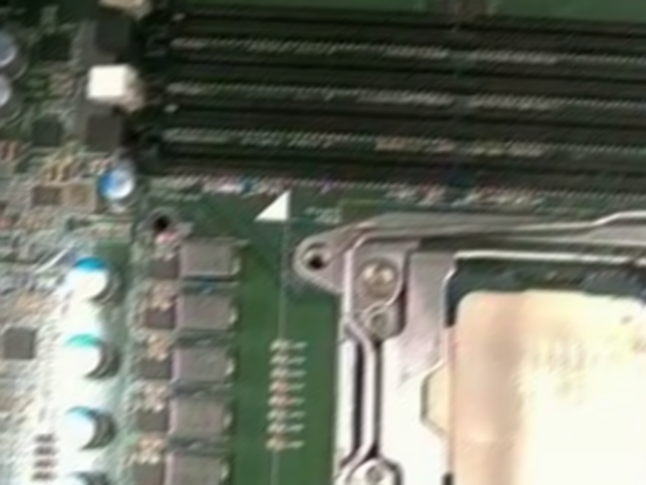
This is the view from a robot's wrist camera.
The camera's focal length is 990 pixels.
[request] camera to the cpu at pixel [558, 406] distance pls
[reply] 191 mm
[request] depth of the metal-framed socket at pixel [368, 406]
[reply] 194 mm
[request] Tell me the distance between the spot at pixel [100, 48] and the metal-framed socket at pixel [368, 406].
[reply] 89 mm
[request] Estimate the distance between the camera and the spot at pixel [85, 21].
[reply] 216 mm
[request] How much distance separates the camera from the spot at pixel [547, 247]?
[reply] 203 mm
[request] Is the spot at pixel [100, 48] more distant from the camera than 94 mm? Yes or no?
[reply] yes
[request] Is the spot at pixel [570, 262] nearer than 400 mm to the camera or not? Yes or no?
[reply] yes
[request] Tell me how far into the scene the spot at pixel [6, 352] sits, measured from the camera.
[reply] 201 mm
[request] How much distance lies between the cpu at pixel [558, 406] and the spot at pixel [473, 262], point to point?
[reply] 33 mm
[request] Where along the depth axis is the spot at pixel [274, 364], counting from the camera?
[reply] 201 mm
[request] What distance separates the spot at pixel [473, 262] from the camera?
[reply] 200 mm
